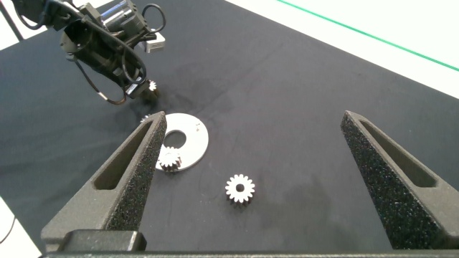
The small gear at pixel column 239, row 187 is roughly 4.8 cm across.
